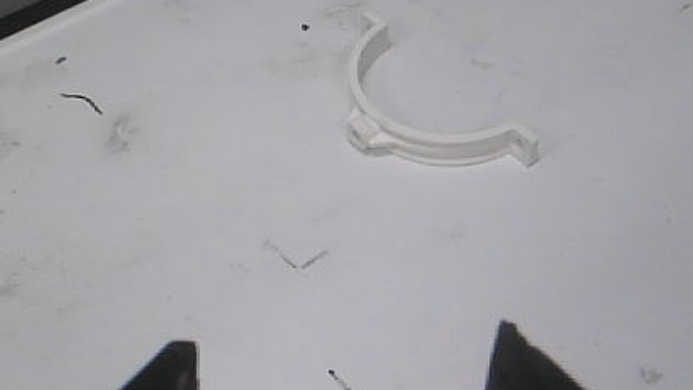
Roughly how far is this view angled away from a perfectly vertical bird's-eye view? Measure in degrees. 40
